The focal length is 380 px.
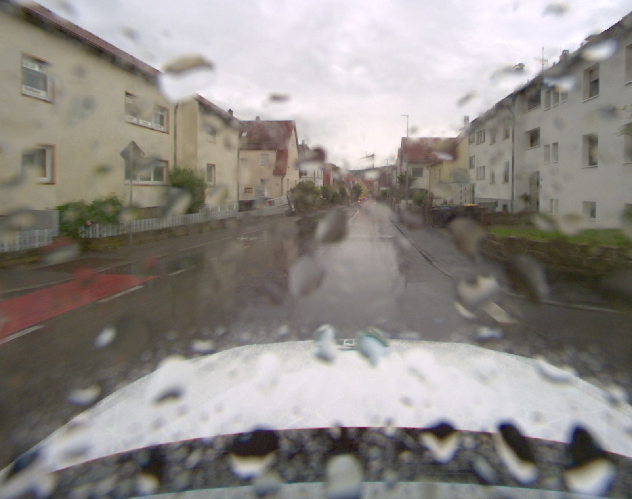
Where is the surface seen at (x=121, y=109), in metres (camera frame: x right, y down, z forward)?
(-8.57, -6.18, 17.12)

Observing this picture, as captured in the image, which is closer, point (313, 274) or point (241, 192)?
point (313, 274)

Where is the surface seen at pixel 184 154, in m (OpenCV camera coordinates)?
(-7.61, -5.52, 22.63)

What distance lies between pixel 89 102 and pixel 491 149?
23086 millimetres

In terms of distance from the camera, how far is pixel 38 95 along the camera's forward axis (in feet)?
43.6

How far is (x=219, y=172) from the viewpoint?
1016 inches

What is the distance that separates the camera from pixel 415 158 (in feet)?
173

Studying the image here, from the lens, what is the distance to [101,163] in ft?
53.7

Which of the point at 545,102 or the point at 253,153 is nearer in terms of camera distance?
the point at 545,102

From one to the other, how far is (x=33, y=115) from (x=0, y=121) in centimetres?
125

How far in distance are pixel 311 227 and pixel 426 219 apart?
25324mm

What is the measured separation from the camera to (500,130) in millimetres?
22823

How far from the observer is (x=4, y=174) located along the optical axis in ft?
40.5

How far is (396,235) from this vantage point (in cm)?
1628

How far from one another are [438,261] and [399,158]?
212 ft

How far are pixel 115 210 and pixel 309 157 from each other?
186 feet

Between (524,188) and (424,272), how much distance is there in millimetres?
16533

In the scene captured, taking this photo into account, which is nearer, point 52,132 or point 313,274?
point 313,274

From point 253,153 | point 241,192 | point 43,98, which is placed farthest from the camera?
point 253,153

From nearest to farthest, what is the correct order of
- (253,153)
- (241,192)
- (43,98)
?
(43,98), (241,192), (253,153)

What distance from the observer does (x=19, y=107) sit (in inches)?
490

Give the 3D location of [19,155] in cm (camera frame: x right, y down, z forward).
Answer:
(-929, -300, 1269)

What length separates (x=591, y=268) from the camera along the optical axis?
633cm
